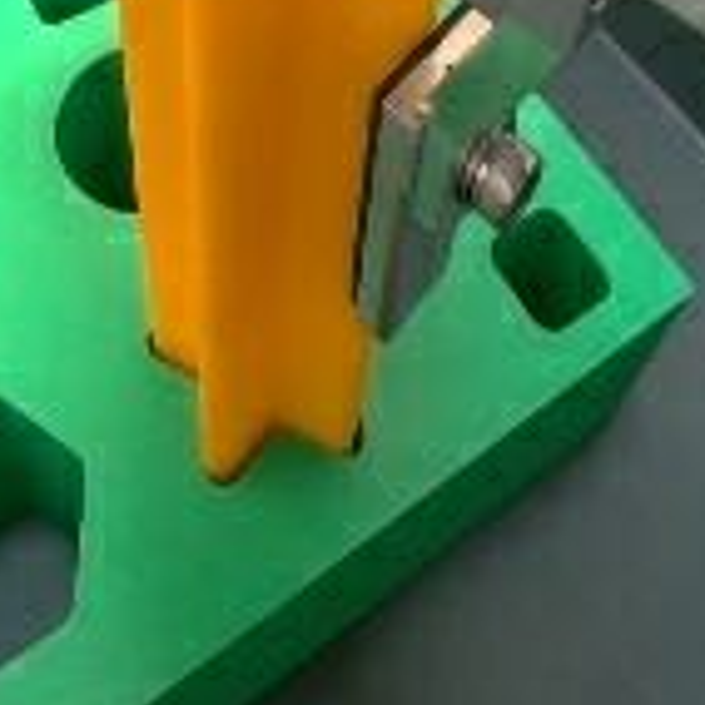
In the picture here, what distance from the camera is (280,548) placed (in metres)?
0.169

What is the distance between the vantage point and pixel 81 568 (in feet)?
0.524

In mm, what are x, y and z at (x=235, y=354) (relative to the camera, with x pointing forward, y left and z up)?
(150, 23, 0)

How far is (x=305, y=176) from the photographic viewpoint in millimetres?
132

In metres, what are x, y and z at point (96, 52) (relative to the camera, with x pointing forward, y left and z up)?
(0.226, 0.078, 0.069)

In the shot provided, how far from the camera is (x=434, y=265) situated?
0.138 metres

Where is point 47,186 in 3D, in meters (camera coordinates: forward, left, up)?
(0.201, 0.083, 0.034)

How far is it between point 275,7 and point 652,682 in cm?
17.7

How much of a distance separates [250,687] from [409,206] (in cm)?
10.6

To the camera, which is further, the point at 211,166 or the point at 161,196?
the point at 161,196

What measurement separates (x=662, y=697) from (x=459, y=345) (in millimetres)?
92

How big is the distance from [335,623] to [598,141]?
18.4 cm

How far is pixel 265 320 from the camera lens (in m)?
0.152

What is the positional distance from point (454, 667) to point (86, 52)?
170mm

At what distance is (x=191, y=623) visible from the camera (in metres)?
0.159

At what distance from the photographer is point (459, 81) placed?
0.357 feet

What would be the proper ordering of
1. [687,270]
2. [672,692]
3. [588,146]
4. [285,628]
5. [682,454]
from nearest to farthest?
[285,628] < [672,692] < [682,454] < [687,270] < [588,146]

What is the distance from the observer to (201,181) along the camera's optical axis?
0.399ft

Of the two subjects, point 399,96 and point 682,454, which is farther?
point 682,454

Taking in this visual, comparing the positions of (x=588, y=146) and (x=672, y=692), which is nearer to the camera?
(x=672, y=692)

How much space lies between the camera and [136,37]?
125mm

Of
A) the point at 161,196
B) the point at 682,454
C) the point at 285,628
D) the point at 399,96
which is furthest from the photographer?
the point at 682,454

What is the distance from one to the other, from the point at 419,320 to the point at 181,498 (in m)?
0.069
